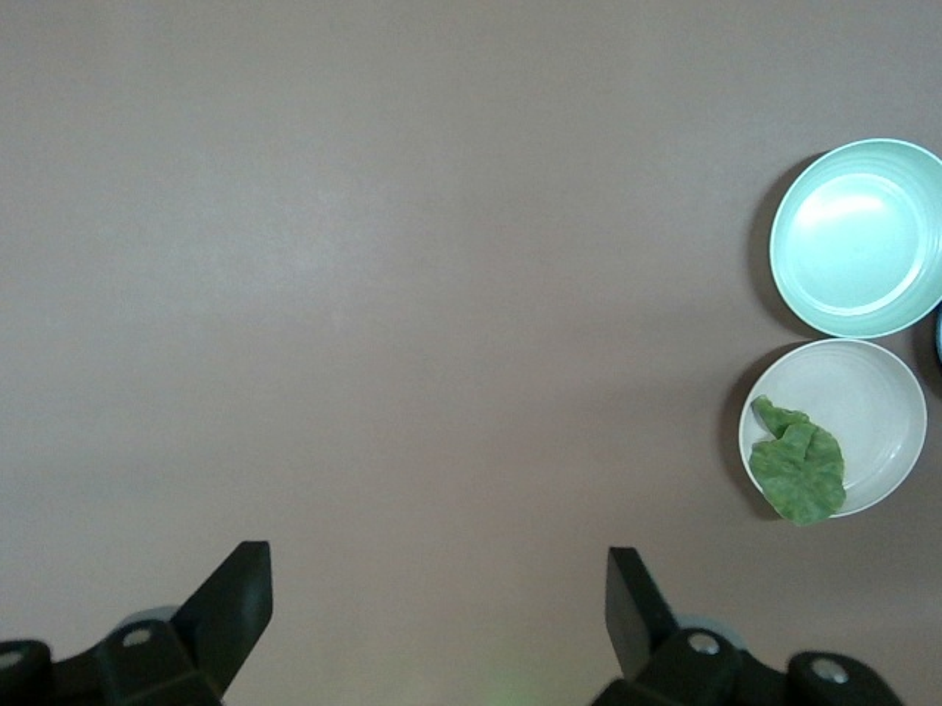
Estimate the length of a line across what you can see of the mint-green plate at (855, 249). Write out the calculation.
Physical span ~ 19.4 cm
Opposite edges: (855, 143), (855, 337)
Span in pixels = 337 - 143 = 194 px
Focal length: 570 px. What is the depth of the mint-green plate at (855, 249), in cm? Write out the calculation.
Distance from the camera = focal length * physical span / span in pixels = 570 * 19.4 / 194 = 57.0 cm
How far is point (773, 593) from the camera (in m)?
0.659
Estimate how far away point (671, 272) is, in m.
0.601
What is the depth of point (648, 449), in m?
0.633
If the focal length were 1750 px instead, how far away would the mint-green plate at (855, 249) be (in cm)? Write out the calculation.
Distance from the camera = focal length * physical span / span in pixels = 1750 * 19.4 / 194 = 175.0 cm
